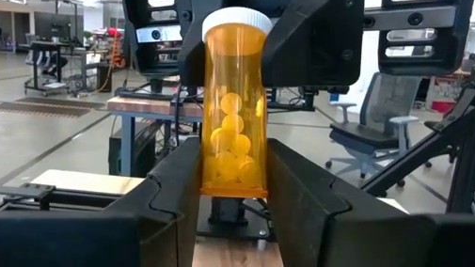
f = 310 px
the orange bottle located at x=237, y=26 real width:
2.1 cm
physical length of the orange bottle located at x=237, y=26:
6.6 cm
